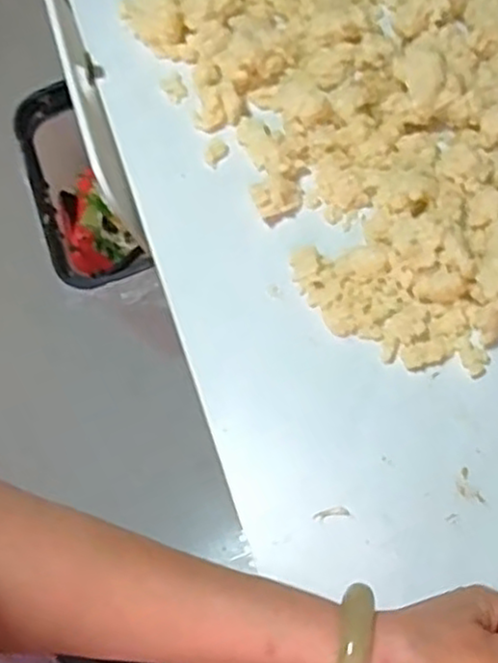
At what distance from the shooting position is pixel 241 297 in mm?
631

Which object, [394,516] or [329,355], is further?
[329,355]

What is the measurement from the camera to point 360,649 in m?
0.323

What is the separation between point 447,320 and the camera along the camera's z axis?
1.878 ft

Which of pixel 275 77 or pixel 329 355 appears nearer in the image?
pixel 329 355

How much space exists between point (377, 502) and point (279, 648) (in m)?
0.217

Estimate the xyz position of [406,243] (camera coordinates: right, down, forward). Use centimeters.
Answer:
(12.8, -6.8, 58.0)

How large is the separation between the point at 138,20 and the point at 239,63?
0.114 m

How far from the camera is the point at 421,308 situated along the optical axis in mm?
579

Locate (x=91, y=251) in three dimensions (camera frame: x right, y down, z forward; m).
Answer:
(-0.166, -0.079, 0.870)

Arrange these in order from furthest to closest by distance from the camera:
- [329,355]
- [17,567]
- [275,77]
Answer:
[275,77]
[329,355]
[17,567]

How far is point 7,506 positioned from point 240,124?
1.440ft

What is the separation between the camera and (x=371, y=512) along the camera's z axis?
52.4 cm

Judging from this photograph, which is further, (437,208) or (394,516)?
(437,208)

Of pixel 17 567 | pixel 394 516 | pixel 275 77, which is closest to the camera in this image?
pixel 17 567

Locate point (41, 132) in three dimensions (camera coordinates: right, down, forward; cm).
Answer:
(-22.0, -21.1, 91.2)

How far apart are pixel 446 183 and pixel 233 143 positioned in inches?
7.74

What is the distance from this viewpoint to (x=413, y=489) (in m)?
0.526

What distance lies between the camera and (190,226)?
2.215 ft

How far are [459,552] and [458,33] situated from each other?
17.95 inches

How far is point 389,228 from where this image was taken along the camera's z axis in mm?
609

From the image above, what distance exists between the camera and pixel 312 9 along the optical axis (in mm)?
718
